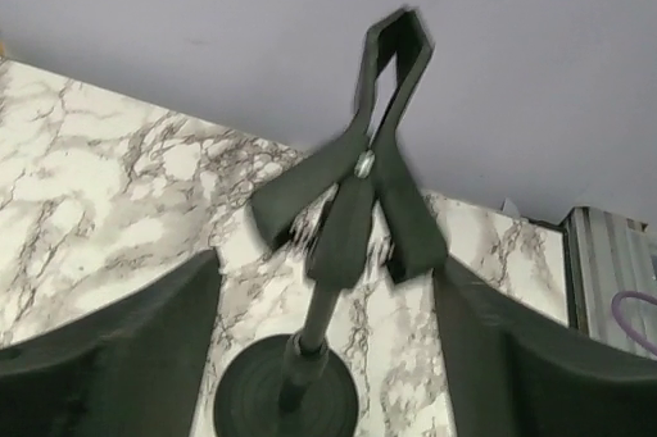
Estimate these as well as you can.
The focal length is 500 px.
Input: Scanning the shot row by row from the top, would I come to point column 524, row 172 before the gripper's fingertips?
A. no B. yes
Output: B
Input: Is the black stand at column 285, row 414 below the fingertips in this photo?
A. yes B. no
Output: A
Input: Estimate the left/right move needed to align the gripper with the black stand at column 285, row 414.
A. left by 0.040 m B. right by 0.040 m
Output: A
